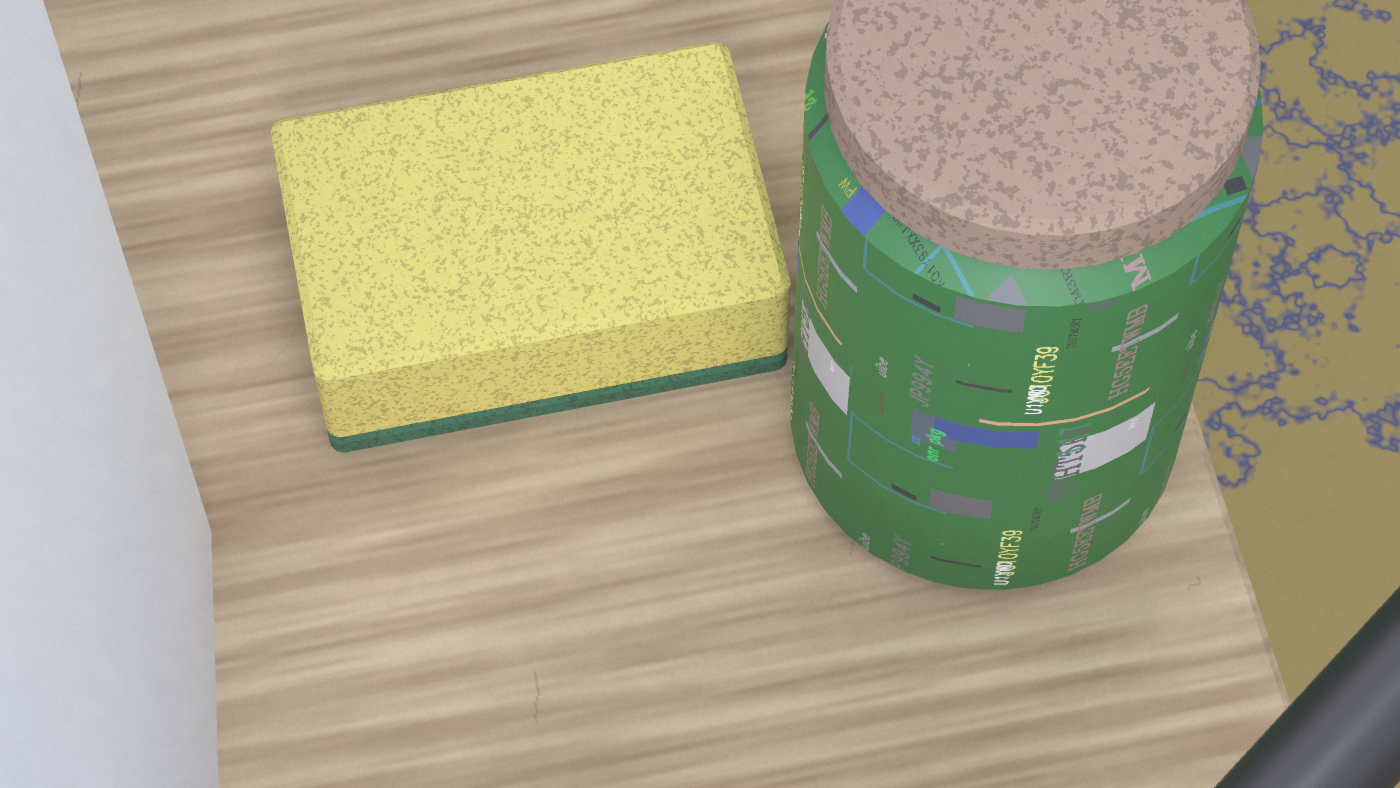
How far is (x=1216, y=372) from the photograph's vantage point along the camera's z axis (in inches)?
60.00

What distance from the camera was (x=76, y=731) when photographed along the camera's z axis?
460 mm

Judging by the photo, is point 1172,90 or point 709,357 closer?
point 1172,90

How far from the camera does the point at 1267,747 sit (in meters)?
0.526

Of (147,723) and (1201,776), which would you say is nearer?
(147,723)

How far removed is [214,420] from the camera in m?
0.668

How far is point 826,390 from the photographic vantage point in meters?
0.609

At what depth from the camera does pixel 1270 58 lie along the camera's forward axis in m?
1.611

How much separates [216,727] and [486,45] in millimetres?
173

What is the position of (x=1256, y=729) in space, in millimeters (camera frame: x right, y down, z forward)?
(112, 67, 634)

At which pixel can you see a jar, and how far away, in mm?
(1013,269), 539 mm

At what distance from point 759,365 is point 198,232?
0.418 feet

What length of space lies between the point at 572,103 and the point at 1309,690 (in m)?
0.217

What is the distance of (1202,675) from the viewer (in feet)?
2.098

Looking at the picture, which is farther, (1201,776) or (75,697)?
(1201,776)

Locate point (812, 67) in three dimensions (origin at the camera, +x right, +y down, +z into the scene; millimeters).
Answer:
(20, -58, 564)

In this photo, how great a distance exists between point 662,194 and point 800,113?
0.206 ft

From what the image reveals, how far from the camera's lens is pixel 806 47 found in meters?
0.713
